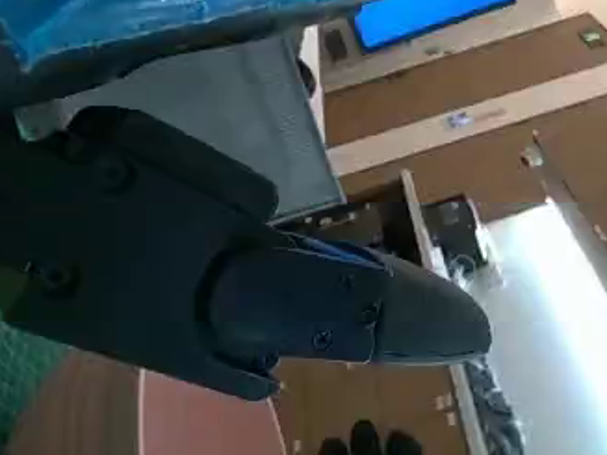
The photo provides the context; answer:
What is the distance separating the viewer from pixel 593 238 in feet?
10.159

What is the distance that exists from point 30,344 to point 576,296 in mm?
2920

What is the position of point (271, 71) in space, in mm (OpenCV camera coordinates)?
(-48, -241, 1127)

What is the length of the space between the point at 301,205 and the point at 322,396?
1834 mm

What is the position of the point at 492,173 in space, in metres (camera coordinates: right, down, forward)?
(1.031, -0.290, 3.871)

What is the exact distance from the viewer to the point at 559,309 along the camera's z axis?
9.839 feet

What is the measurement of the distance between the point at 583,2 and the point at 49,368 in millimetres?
5524

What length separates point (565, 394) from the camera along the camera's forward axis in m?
2.688

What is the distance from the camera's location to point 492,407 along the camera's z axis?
2.742 metres

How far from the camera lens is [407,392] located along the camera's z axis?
2.770 metres

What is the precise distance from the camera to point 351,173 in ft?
14.027

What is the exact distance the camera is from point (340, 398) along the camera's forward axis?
9.401 feet

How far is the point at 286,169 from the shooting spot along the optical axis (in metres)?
1.185

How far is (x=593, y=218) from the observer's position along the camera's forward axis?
320.3 cm

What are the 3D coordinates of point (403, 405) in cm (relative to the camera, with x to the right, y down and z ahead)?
(37.5, 65.1, 273.3)
